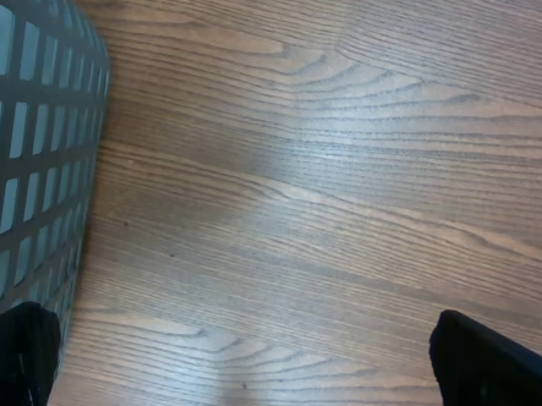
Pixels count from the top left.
Input: Moving forward 7 cm along where it's aimed, does the hand stay short of the grey lattice basket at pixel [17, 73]?
Output: yes
Input: Should the jaws be shifted right to match up with the grey lattice basket?
Output: no
Input: Gripper vs the grey lattice basket in the camera picture: move up or move down to point straight at it?
Output: up
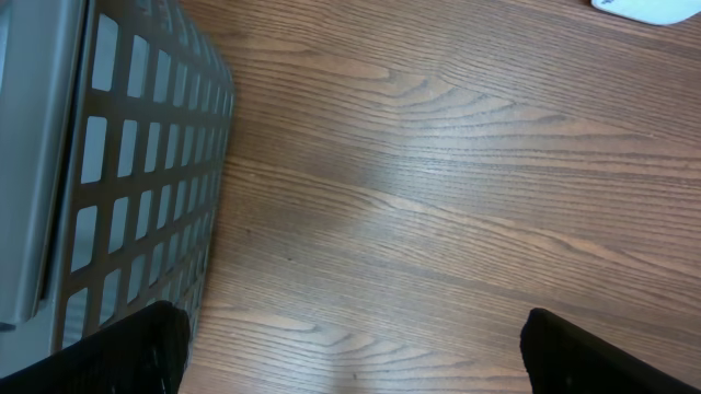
Input: Moving forward 5 cm along where it's aimed, does the hand stay short of the grey lattice basket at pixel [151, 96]?
Output: yes
Input: Should the jaws be shifted right to match up with the grey lattice basket?
Output: no
Input: Gripper vs the grey lattice basket in the camera picture: move up or move down to point straight at it?
Output: up
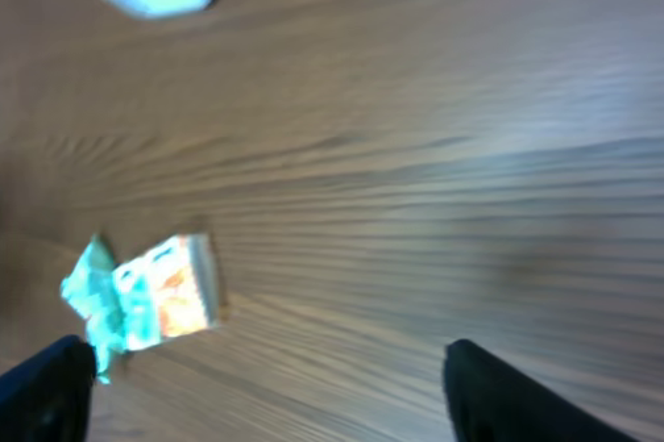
Input: Moving forward 9 cm along where it's aimed, does the hand stay short of the pocket tissue pack at pixel [145, 301]?
Output: yes
Input: Should the jaws be shifted right to match up with the pocket tissue pack at pixel [145, 301]?
Output: no
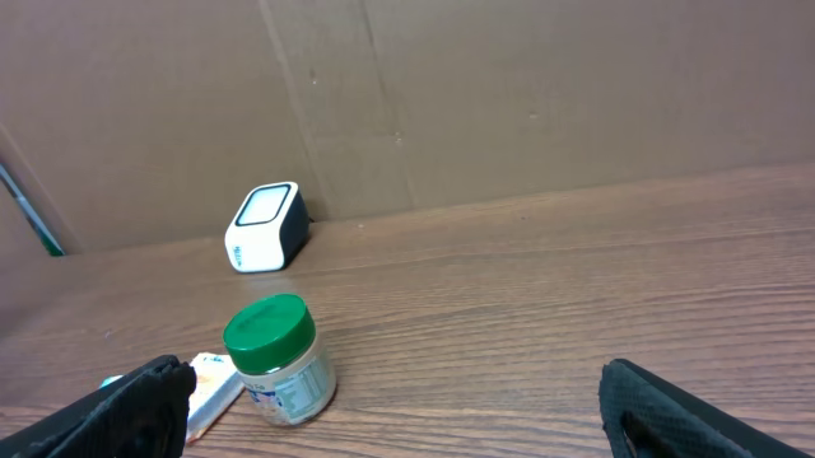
Input: Moving forward 9 cm along where it's aimed, does the hand stay short of the jar?
Output: yes
Input: Should the jaws be shifted right to match up with the jar?
Output: no
